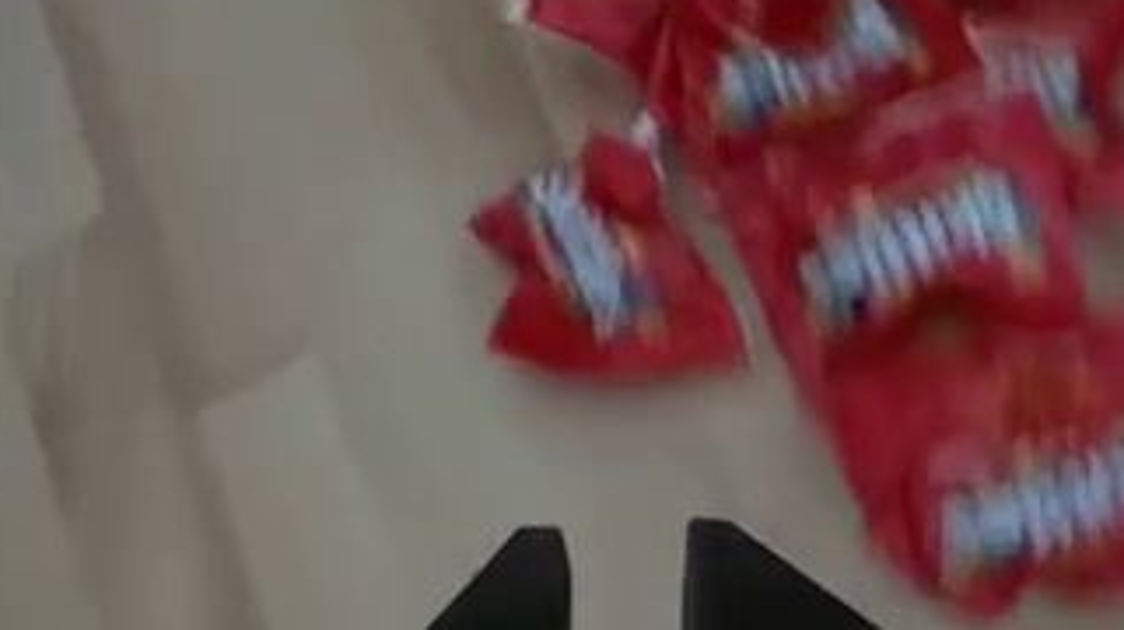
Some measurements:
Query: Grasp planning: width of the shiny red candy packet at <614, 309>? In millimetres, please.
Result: 60
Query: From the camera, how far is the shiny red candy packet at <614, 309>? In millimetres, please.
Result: 302
